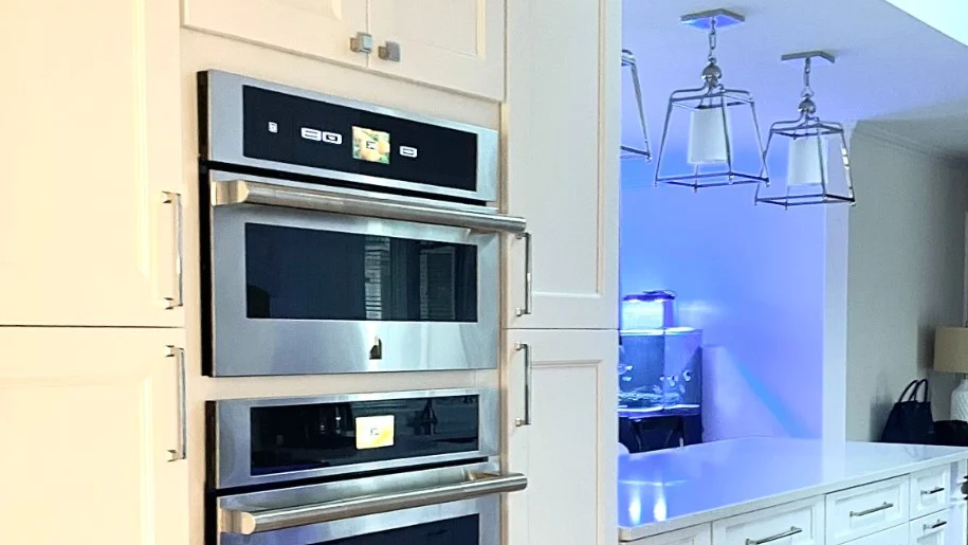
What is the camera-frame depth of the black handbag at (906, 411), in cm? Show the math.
Edges: (921, 378), (921, 444)
True span parallel to the image plane ≈ 34.3 cm
Span in pixels = 444 - 378 = 66 px
Focal length ≈ 1270 px
Distance = focal length · true span / span in pixels = 1270 · 34.3 / 66 = 660.0 cm
